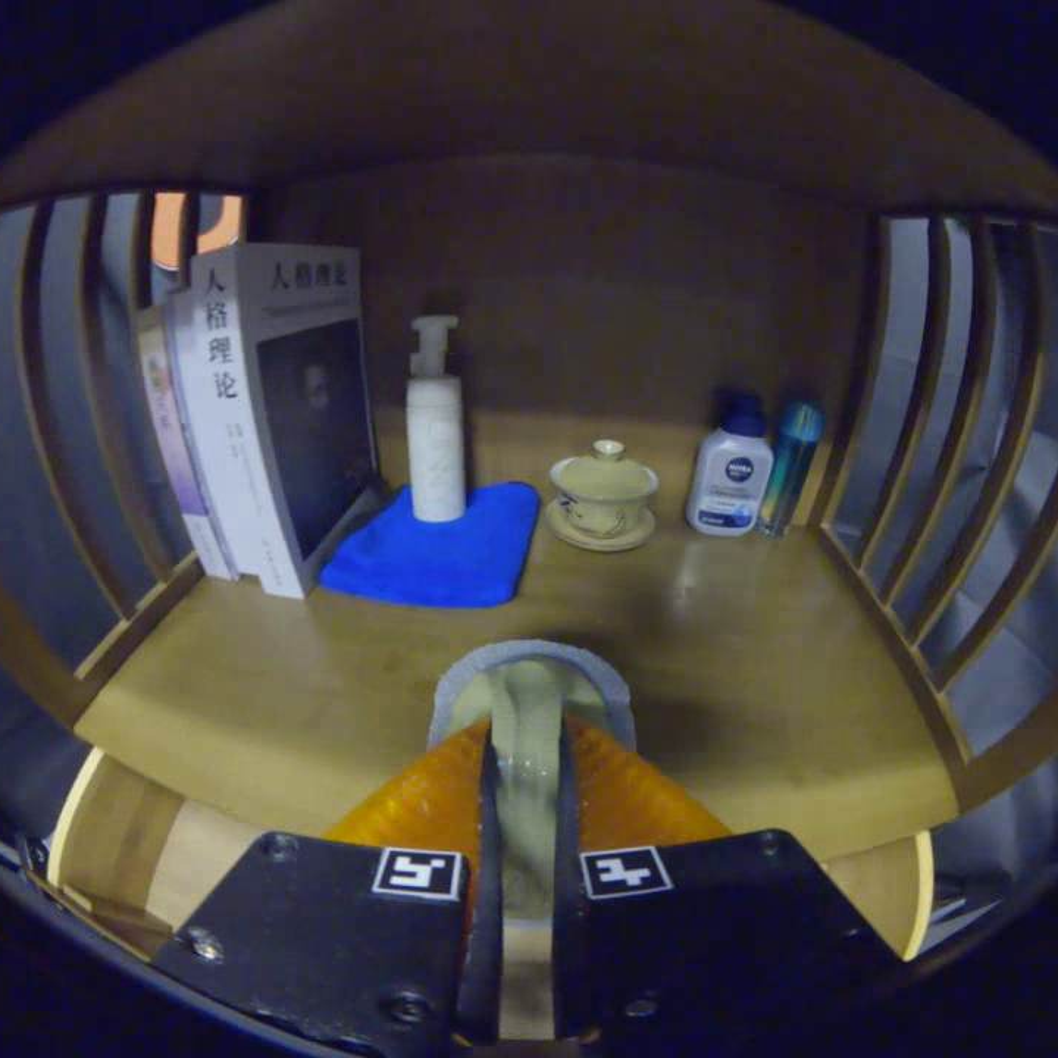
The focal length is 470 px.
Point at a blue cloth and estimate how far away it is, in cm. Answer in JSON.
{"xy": [419, 563], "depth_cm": 31.4}
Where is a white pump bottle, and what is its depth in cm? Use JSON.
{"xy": [438, 475], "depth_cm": 36.3}
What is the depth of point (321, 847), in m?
0.058
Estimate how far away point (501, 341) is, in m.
0.344
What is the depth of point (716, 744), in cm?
21.0
